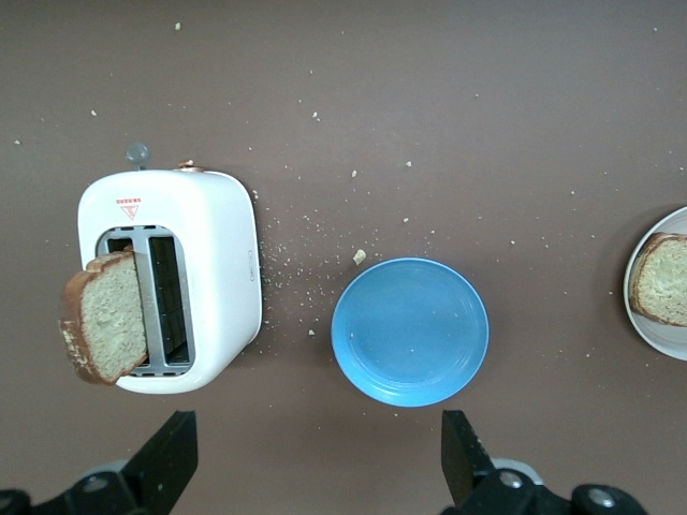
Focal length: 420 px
(1) Please tell me the depth of the spot at pixel (383,425) as seen from the camera.
Solution: approx. 57.7 cm
(2) Need depth of the spot at pixel (331,177) from the camera.
Solution: approx. 52.3 cm
(3) Say how far the spot at pixel (44,239) is from the spot at pixel (89,122).
Solution: approx. 17.4 cm
